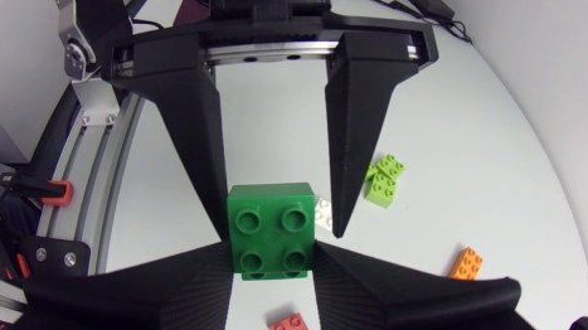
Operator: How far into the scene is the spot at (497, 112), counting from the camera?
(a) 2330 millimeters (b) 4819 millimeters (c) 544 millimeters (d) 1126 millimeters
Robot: (c)
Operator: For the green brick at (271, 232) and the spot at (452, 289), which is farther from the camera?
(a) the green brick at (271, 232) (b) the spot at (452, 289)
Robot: (a)
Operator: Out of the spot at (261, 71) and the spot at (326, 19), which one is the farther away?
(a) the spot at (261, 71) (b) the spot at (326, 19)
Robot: (a)
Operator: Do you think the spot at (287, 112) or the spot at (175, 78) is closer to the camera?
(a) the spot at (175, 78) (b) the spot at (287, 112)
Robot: (a)
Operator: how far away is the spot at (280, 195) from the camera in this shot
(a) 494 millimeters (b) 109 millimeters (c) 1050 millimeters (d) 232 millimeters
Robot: (b)
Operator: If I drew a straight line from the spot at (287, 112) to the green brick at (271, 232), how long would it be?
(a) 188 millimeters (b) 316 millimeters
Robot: (b)
